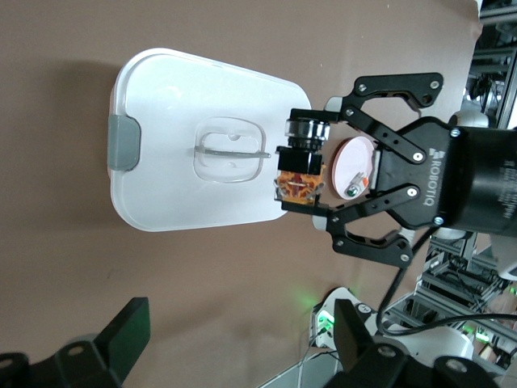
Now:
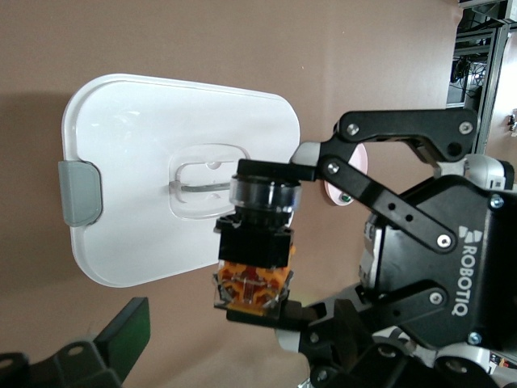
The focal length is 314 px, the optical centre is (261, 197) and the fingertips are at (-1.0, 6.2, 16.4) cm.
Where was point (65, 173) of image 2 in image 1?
[114, 124]
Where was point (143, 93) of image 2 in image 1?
[182, 66]
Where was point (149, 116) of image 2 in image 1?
[185, 87]
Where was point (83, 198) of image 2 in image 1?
[126, 147]
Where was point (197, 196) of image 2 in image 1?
[217, 161]
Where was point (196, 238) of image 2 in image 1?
[213, 198]
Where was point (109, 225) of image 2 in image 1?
[143, 174]
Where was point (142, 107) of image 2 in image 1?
[180, 79]
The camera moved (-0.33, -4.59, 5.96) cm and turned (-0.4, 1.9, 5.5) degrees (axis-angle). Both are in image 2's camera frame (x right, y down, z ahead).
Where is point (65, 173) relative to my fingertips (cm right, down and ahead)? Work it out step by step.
Match in image 1: (114, 124)
Lens distortion: small
Without the rotation = (114, 124) rotated by (0.4, -1.9, -5.5) degrees = (94, 136)
Disparity in y = 136 - 173 = -37 px
Pixels from centre = 136 - 197 = -61 px
Depth = (focal length * move down - pixels from centre * move ahead) / disparity = (314 * (-4.59) - (-61) * 5.96) / (-37) = (-1441.26 - (-363.56)) / (-37) = -1077.7 / (-37) = 29.1 cm
Right of the camera = (x - centre x) * depth / focal length = (65 - 261) * 29.1 / 314 = -18.2 cm
Down from the camera = (y - centre y) * depth / focal length = (173 - 197) * 29.1 / 314 = -2.2 cm
From the fingertips = (right, down, depth) - fingertips = (-18.2, -2.2, 29.1) - (-1.0, 6.2, 16.4) = (-17.2, -8.4, 12.7) cm
Would the fingertips close on that exact spot? no
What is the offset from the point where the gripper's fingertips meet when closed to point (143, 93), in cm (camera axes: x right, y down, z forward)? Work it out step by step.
Match in image 1: (182, 66)
Lens distortion: small
Without the rotation = (182, 66) rotated by (0.4, -1.9, -5.5) degrees = (158, 71)
Disparity in y = 71 - 93 = -22 px
Pixels from centre = 71 - 197 = -126 px
Depth = (focal length * move down - pixels from centre * move ahead) / disparity = (314 * (-4.59) - (-126) * 5.96) / (-22) = (-1441.26 - (-750.96)) / (-22) = -690.3 / (-22) = 31.4 cm
Right of the camera = (x - centre x) * depth / focal length = (143 - 261) * 31.4 / 314 = -11.8 cm
Down from the camera = (y - centre y) * depth / focal length = (93 - 197) * 31.4 / 314 = -10.4 cm
From the fingertips = (right, down, depth) - fingertips = (-11.8, -10.4, 31.4) - (-1.0, 6.2, 16.4) = (-10.8, -16.6, 15.0) cm
Would the fingertips close on that exact spot? no
